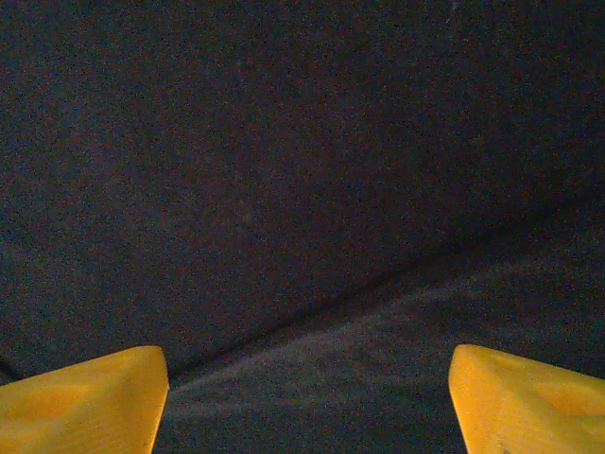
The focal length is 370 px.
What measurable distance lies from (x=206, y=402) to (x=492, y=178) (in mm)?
179

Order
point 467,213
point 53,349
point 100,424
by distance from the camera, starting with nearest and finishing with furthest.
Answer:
point 100,424 → point 467,213 → point 53,349

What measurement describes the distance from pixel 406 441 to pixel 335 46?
15.2 centimetres

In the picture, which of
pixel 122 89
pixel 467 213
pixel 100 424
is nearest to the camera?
pixel 100 424

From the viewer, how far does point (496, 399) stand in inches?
2.84

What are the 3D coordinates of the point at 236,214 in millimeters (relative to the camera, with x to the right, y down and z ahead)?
(-25, -4, 135)

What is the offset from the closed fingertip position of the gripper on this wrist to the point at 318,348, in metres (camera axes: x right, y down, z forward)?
(0.004, 0.015, 0.056)

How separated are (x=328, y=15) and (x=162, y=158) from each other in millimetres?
78

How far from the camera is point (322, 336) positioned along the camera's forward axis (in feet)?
0.476

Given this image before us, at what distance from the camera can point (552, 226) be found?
0.320ft

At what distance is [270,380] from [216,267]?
6.1cm

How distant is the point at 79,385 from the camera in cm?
7.1

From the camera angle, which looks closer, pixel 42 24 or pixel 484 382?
pixel 484 382

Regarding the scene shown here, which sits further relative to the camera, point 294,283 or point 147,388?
point 294,283

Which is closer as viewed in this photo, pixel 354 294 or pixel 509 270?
pixel 509 270

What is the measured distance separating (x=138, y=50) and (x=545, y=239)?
0.136 meters

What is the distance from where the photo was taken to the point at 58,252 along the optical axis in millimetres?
187

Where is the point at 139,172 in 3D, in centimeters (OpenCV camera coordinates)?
(-6.5, -2.0, 14.3)

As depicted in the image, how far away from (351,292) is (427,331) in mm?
29

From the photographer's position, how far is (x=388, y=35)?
9.2cm

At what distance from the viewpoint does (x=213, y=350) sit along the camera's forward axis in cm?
17.4

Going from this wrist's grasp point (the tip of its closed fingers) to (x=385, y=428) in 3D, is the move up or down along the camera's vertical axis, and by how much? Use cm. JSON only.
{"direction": "down", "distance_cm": 5.1}

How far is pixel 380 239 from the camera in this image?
0.118 meters

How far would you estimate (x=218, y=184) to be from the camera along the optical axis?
13.2 centimetres

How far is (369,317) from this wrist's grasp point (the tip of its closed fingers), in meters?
0.045

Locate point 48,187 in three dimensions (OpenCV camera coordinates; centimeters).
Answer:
(-11.8, -1.7, 16.8)

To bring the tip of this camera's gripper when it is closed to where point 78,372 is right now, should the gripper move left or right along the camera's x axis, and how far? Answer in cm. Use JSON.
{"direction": "left", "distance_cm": 4.7}
